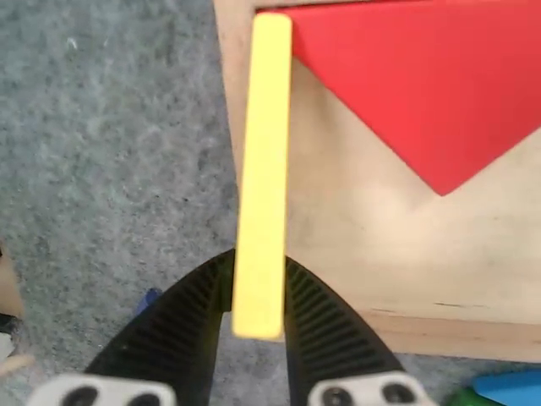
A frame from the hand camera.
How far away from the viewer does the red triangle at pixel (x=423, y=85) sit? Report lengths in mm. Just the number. 96
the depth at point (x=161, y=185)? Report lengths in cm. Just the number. 13.2
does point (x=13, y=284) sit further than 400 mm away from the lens No.
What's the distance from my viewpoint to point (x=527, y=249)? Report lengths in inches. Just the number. 4.9
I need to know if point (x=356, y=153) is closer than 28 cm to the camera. Yes.
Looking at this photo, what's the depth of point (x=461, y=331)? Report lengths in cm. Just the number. 13.6
